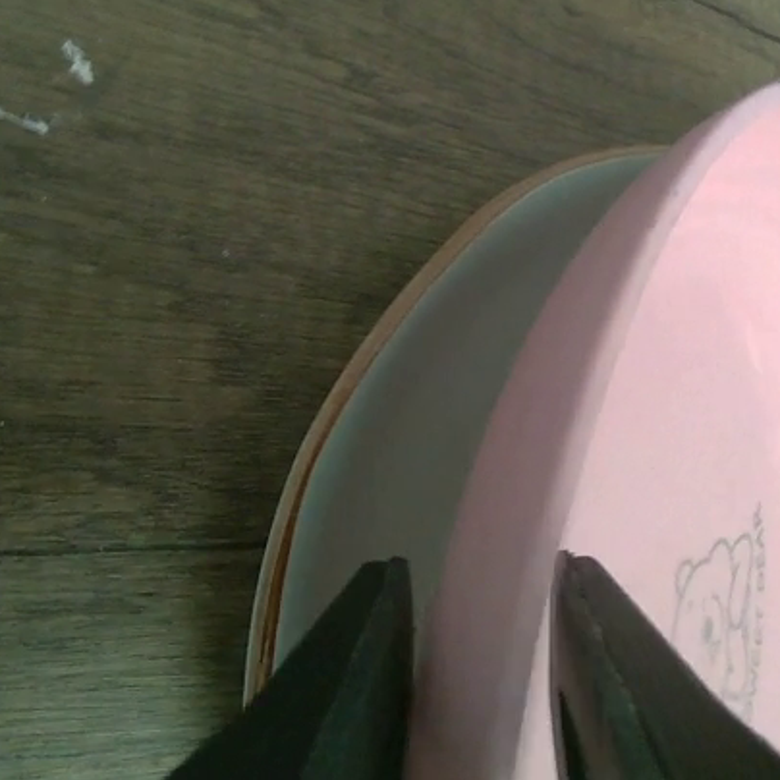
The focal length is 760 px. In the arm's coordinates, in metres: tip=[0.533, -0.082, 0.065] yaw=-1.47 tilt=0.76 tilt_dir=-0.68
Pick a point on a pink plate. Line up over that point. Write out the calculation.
Pink plate: pixel (721, 421)
Where the gripper would land: (371, 556)
Gap right in the picture ≈ 0.076 m
Gap up in the picture ≈ 0.019 m
Picture right, in the arm's axes = (cos(yaw), sin(yaw)) = (cos(-1.47), sin(-1.47)) = (0.101, -0.995)
Picture up, in the arm's axes = (-sin(yaw), cos(yaw)) = (0.995, 0.101)
Move = gap right × picture right + gap up × picture up = 0.076 × (0.101, -0.995) + 0.019 × (0.995, 0.101) = (0.027, -0.074) m
Goal = tip + move = (0.533, -0.082) + (0.027, -0.074) = (0.560, -0.156) m
Length of the move = √(0.027² + (-0.074)²) = 0.079 m
Lined up to begin with (within 0.02 m)? 0.079 ≥ 0.02, so no
